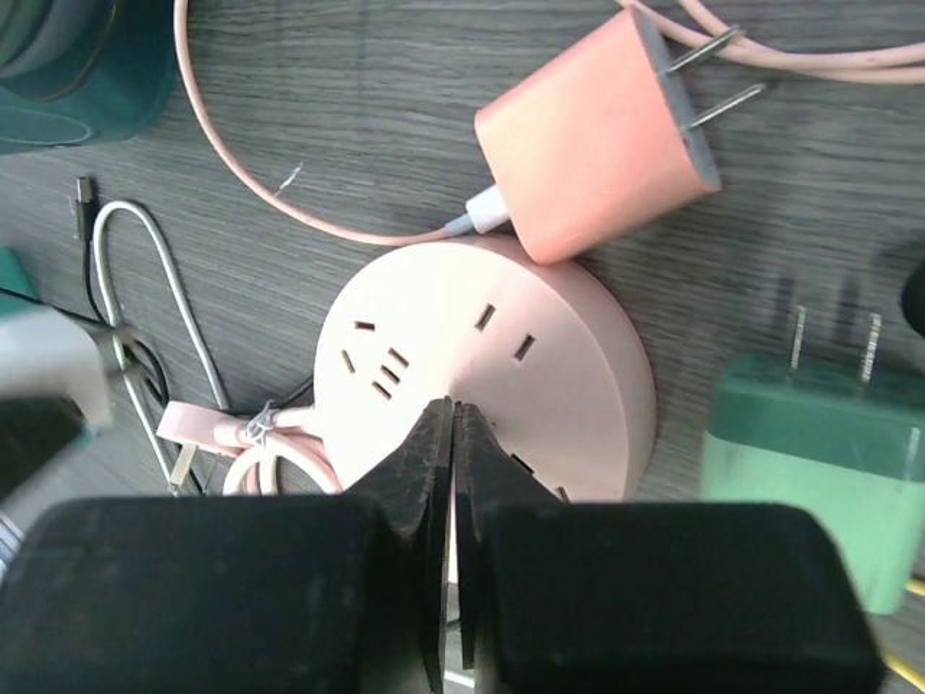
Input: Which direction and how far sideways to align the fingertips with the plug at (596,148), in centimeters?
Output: Right: 3.1 cm
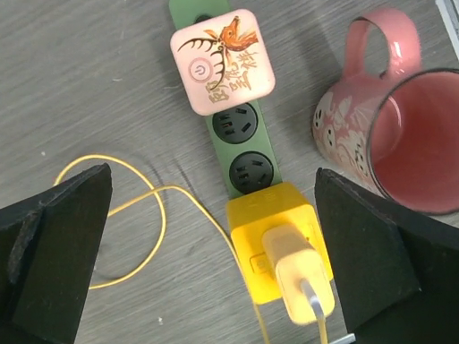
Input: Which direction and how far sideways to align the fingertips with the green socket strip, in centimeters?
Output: Left: 0.9 cm
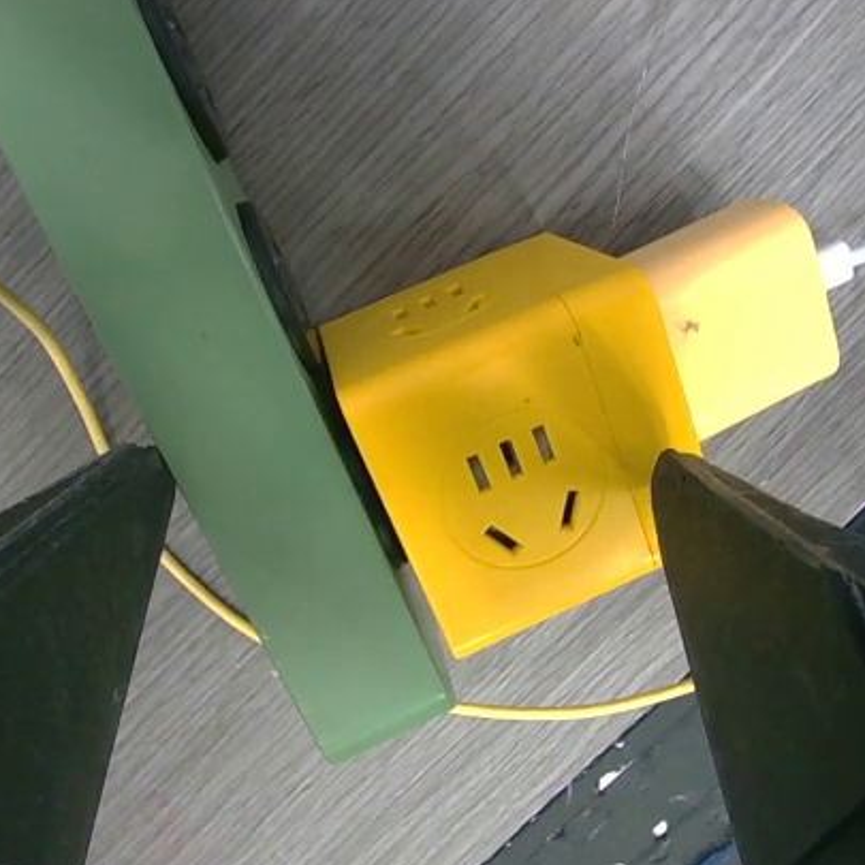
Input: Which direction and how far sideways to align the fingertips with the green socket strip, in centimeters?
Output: Left: 5.3 cm
